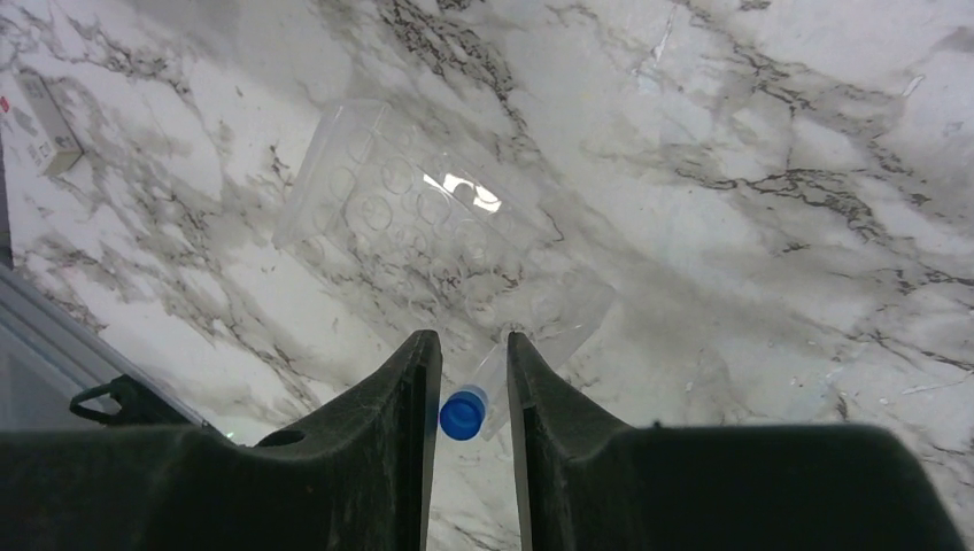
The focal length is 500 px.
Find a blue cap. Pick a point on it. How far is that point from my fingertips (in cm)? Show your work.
Where the fingertips would meet: at (472, 341), depth ≈ 14.9 cm
Blue cap: at (461, 413), depth ≈ 14.7 cm
Ahead = object depth - fingertip depth = 14.7 - 14.9 = -0.2 cm
Right of the fingertips ≈ -0.3 cm
Down from the fingertips ≈ 2.1 cm
Distance = √(ahead² + right² + down²) = √((-0.2)² + (-0.3)² + 2.1²) = 2.1 cm
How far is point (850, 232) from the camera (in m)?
0.164
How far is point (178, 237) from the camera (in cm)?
30.9
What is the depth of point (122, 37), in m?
0.277
